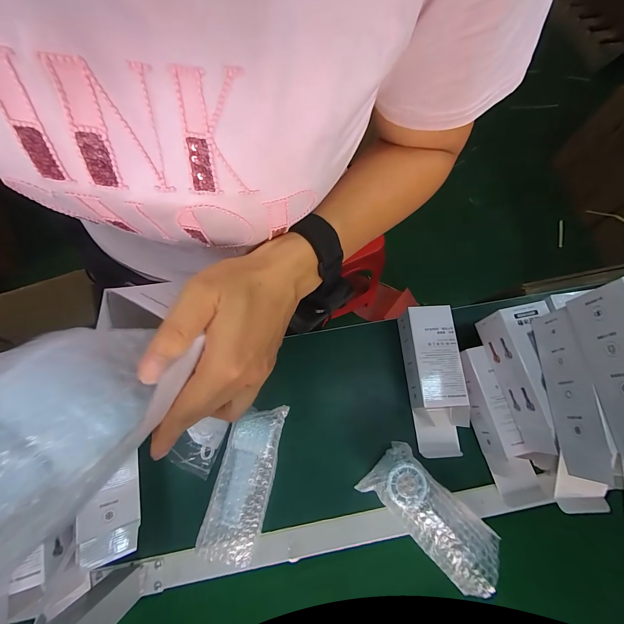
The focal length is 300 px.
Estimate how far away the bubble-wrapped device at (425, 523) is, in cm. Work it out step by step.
Opposite edges: (375, 464), (497, 584)
Actual size ~ 24.4 cm
Size in pixels = sqrt((497 - 375)**2 + (584 - 464)**2) = 171 px
Depth = focal length * actual size / size in pixels = 300 * 24.4 / 171 = 42.8 cm
